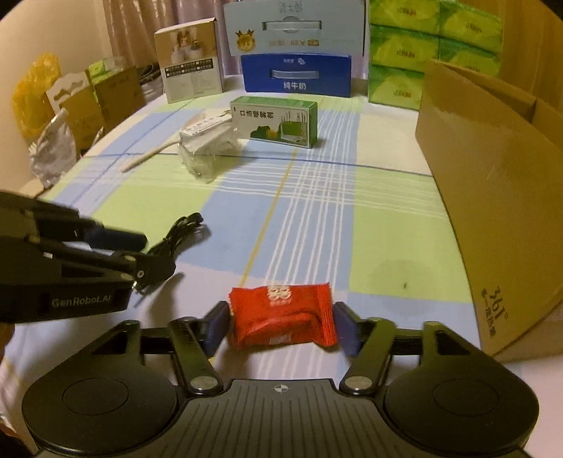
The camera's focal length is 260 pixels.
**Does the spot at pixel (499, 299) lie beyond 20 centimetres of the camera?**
No

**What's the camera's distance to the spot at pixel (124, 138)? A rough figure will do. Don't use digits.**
Forty-one centimetres

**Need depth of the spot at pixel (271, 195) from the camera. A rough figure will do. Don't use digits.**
Twenty-six centimetres

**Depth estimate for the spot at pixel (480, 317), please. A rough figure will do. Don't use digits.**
Fifteen centimetres

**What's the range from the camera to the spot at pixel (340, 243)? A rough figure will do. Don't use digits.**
Twenty-one centimetres

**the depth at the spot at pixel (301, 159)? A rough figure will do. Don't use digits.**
Thirty-one centimetres

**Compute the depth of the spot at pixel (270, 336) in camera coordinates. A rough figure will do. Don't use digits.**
Fourteen centimetres

